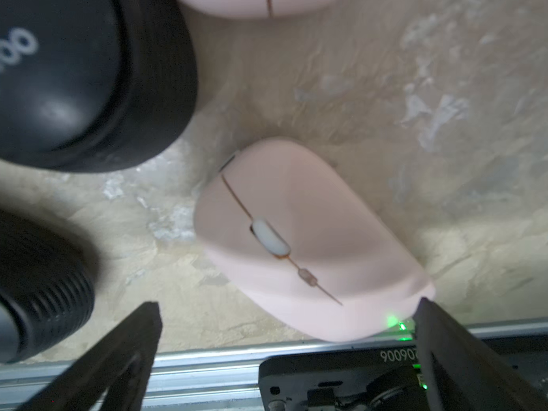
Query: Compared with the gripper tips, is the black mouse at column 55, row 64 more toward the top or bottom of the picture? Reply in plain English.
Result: The black mouse at column 55, row 64 is nearer the top of the picture than the gripper tips.
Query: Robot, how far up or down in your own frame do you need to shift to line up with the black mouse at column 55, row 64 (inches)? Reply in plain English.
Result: In the gripper frame, the vertical correction needed to align with the black mouse at column 55, row 64 is 3.2in up.
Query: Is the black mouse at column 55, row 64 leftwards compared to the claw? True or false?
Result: True
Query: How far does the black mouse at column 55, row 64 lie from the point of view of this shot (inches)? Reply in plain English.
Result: The z-distance from the camera to the black mouse at column 55, row 64 is 2.1in.
